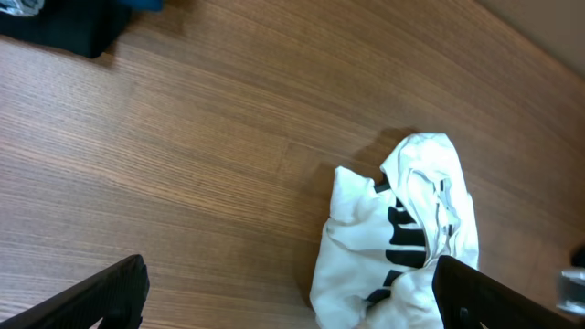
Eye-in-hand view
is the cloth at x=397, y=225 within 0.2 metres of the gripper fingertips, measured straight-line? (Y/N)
N
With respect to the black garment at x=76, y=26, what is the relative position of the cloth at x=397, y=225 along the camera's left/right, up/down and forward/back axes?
0.295 metres right, 0.182 metres down, 0.093 metres forward
